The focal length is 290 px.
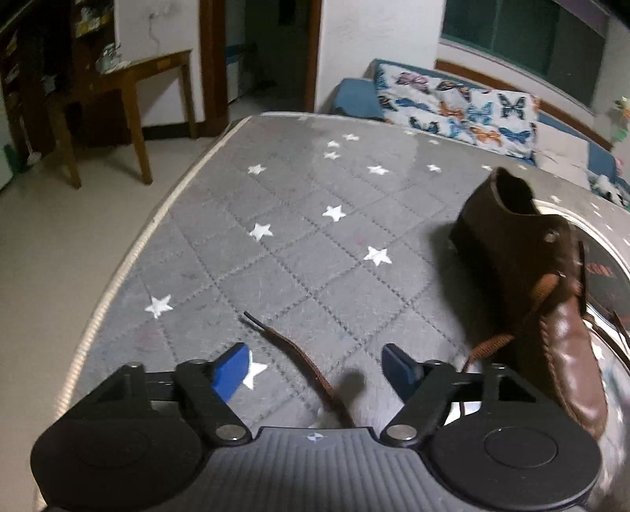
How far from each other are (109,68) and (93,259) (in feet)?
4.443

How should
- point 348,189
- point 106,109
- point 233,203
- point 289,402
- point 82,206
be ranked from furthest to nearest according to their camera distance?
point 106,109 → point 82,206 → point 348,189 → point 233,203 → point 289,402

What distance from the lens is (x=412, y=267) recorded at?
0.808 feet

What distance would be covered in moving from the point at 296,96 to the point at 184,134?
66.43 inches

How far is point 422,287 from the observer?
0.758ft

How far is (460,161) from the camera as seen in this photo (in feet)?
1.418

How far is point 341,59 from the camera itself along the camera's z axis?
61.06 inches

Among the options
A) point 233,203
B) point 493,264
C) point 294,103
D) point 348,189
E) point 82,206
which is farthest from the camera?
point 294,103

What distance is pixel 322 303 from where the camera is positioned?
214 mm

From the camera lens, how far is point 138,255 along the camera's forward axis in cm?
23.4

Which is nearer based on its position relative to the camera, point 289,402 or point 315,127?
point 289,402

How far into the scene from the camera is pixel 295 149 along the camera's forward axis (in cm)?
39.4

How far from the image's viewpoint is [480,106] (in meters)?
1.392

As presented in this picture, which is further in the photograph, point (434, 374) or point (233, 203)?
point (233, 203)

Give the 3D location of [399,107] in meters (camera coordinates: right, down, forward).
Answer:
(0.469, -0.972, 1.419)

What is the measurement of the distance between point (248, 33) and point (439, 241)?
430.0cm

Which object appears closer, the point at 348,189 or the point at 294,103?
the point at 348,189

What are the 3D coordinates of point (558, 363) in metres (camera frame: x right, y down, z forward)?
(0.153, 0.054, 0.131)

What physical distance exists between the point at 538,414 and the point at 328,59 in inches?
83.63

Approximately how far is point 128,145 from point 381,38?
222.6 cm

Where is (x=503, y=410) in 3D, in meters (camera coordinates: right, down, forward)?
(0.050, 0.035, 0.060)

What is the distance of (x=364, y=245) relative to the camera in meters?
0.261

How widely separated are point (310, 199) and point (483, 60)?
261.0cm
